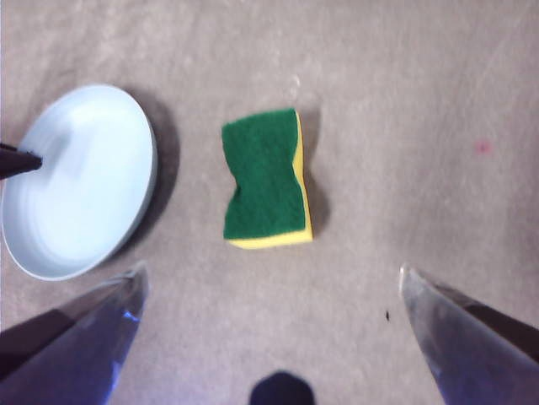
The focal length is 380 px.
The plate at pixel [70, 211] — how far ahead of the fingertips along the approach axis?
9.8 inches
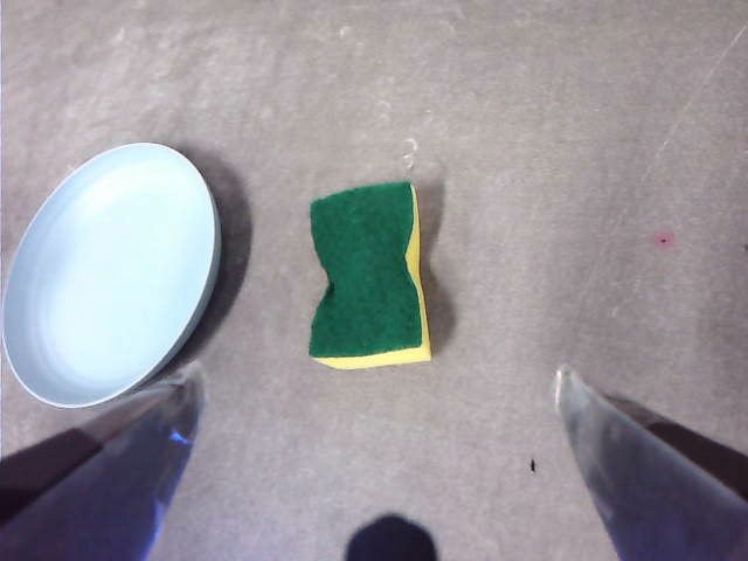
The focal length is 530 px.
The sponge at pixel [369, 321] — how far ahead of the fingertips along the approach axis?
5.4 inches
